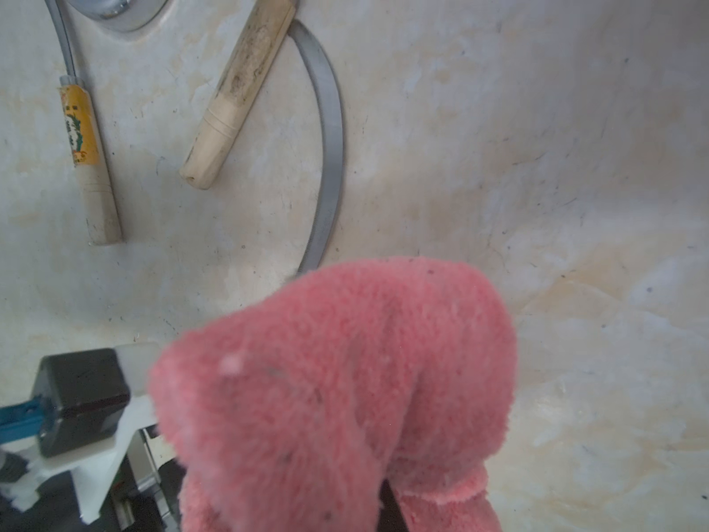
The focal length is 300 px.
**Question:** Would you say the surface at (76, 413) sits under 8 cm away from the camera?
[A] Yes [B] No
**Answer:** B

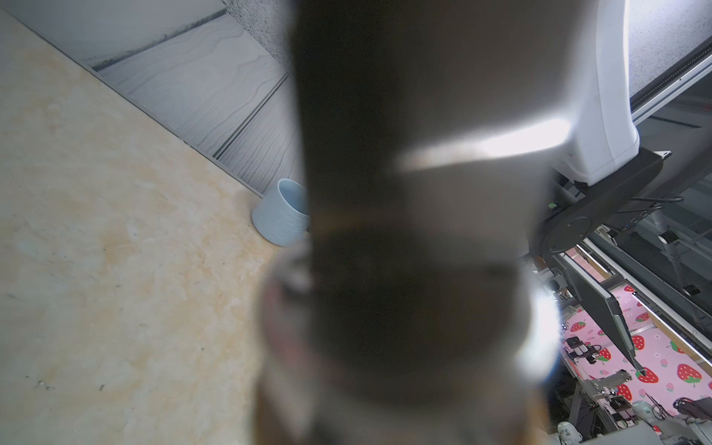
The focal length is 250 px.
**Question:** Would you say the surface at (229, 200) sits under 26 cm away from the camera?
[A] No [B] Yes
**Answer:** A

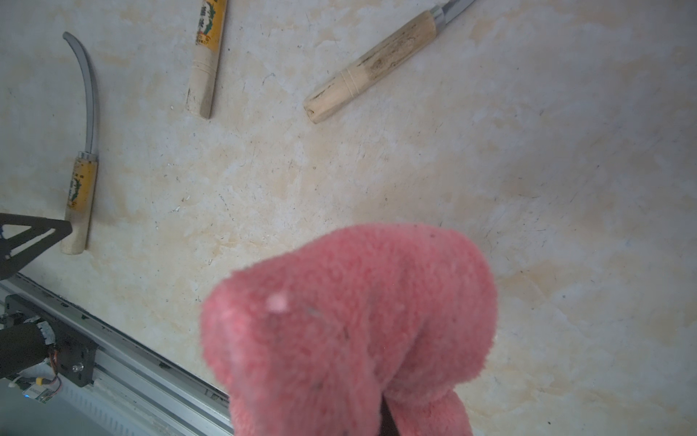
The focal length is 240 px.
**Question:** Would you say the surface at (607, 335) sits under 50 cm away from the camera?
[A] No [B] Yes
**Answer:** B

